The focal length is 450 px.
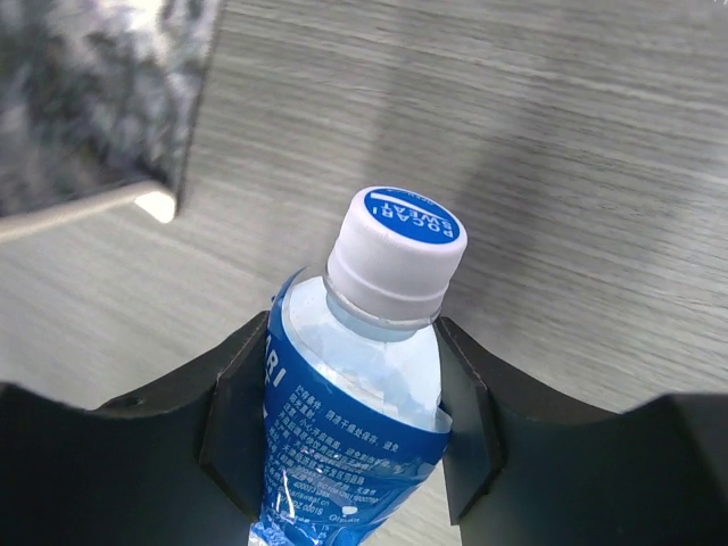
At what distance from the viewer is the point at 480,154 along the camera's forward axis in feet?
0.48

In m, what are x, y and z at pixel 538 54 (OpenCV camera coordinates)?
(0.051, -0.064, 0.130)

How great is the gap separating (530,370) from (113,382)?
246mm

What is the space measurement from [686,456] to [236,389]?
0.08 m

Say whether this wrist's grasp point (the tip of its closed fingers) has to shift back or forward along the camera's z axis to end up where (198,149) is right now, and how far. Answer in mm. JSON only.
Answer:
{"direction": "forward", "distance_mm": 42}

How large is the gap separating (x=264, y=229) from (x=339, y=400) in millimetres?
106

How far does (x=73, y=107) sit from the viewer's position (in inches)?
6.48

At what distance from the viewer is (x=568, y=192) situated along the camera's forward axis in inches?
5.42

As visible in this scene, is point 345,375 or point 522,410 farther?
point 345,375

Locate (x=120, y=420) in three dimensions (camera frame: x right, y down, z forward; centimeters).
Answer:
(-2.7, 1.6, 4.9)

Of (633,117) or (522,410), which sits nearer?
(522,410)

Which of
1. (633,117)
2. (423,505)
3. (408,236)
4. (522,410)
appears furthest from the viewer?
(423,505)

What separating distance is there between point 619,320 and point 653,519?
116mm

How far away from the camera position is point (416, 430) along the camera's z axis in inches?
4.20

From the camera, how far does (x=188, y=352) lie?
23.5cm

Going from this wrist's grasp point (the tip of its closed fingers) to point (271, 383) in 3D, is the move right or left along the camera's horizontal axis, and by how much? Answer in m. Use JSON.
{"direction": "left", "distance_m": 0.022}

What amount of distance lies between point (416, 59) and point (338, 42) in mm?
29

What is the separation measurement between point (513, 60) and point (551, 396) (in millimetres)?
102

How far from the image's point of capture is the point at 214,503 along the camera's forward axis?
3.18 inches

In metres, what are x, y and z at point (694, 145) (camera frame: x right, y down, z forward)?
(0.090, -0.035, 0.121)

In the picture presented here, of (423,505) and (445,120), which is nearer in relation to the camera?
(445,120)

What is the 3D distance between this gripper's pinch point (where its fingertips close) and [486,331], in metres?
0.05

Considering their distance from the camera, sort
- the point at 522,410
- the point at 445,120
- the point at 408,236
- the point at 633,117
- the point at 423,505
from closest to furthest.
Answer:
the point at 522,410 → the point at 408,236 → the point at 633,117 → the point at 445,120 → the point at 423,505

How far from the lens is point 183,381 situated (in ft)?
0.28

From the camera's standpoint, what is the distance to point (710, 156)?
0.395 ft

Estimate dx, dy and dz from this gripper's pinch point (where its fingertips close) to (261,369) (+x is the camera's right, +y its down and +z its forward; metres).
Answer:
(-0.024, 0.007, -0.037)

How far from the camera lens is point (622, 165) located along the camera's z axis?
0.425 feet
